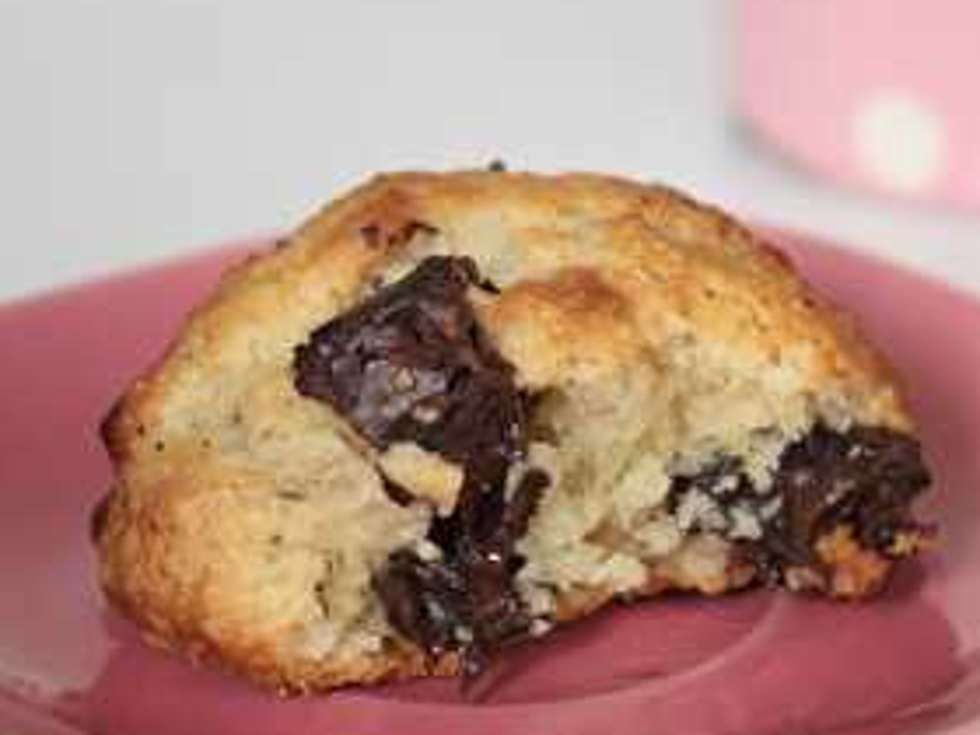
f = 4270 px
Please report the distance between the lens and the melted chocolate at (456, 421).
Somewhere near 36.8cm.
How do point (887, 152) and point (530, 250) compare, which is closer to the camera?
Point (530, 250), by the look of it.
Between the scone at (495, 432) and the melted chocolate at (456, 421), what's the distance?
Somewhere around 0.4cm.
